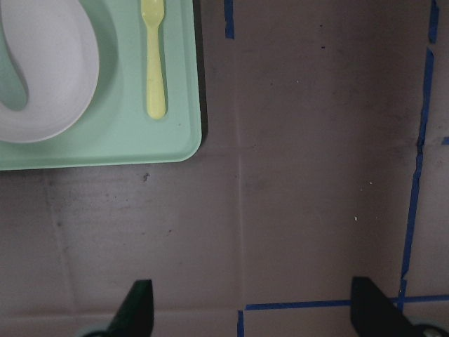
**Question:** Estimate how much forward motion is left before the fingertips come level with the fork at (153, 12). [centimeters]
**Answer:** 22.4 centimeters or so.

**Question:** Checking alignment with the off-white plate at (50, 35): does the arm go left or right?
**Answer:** From what I can see, left.

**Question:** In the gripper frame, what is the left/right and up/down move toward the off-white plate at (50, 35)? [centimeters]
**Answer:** Shift 21.3 centimeters left and 18.7 centimeters up.

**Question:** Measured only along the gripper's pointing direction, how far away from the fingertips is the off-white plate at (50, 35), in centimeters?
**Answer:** About 22.6 centimeters along the axis.

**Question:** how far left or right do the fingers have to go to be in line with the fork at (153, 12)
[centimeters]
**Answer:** From here, 9.5 centimeters left.

